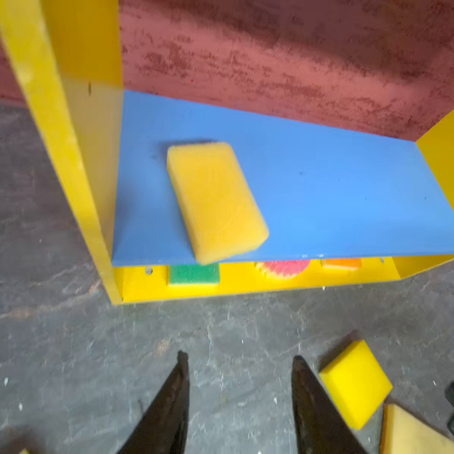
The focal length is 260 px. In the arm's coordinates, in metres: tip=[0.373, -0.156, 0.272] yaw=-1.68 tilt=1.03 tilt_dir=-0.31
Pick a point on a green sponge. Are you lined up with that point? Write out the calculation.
Green sponge: at (186, 275)
Going straight down, the gripper lands at: (168, 383)
Error right in the image ≈ 0.004 m
Error up in the image ≈ 0.116 m
Image right, in the arm's axes = (cos(yaw), sin(yaw)) = (cos(-1.68), sin(-1.68)) = (-0.109, -0.994)
Image up, in the arm's axes = (-sin(yaw), cos(yaw)) = (0.994, -0.109)
Move = error right * image right + error up * image up = 0.004 * (-0.109, -0.994) + 0.116 * (0.994, -0.109) = (0.115, -0.017) m
Target = tip + move = (0.373, -0.156) + (0.115, -0.017) = (0.488, -0.173) m
Distance to move = sqrt(0.115^2 + (-0.017)^2) = 0.116 m
Lined up (within 0.02 m)? 0.116 >= 0.02, so no
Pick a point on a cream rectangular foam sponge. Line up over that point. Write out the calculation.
Cream rectangular foam sponge: at (408, 437)
Going straight down, the gripper lands at: (168, 383)
Error right in the image ≈ 0.327 m
Error up in the image ≈ -0.061 m
Image right, in the arm's axes = (cos(yaw), sin(yaw)) = (cos(-1.68), sin(-1.68)) = (-0.109, -0.994)
Image up, in the arm's axes = (-sin(yaw), cos(yaw)) = (0.994, -0.109)
Move = error right * image right + error up * image up = 0.327 * (-0.109, -0.994) + (-0.061) * (0.994, -0.109) = (-0.096, -0.318) m
Target = tip + move = (0.373, -0.156) + (-0.096, -0.318) = (0.277, -0.474) m
Distance to move = sqrt((-0.096)^2 + (-0.318)^2) = 0.332 m
Already lined up (within 0.02 m)? 0.332 >= 0.02, so no
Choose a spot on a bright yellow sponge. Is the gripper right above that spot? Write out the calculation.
Bright yellow sponge: at (226, 227)
Going straight down, the gripper lands at: (168, 383)
Error right in the image ≈ 0.022 m
Error up in the image ≈ 0.115 m
Image right, in the arm's axes = (cos(yaw), sin(yaw)) = (cos(-1.68), sin(-1.68)) = (-0.109, -0.994)
Image up, in the arm's axes = (-sin(yaw), cos(yaw)) = (0.994, -0.109)
Move = error right * image right + error up * image up = 0.022 * (-0.109, -0.994) + 0.115 * (0.994, -0.109) = (0.112, -0.034) m
Target = tip + move = (0.373, -0.156) + (0.112, -0.034) = (0.485, -0.190) m
Distance to move = sqrt(0.112^2 + (-0.034)^2) = 0.117 m
Lined up (within 0.02 m)? 0.117 >= 0.02, so no
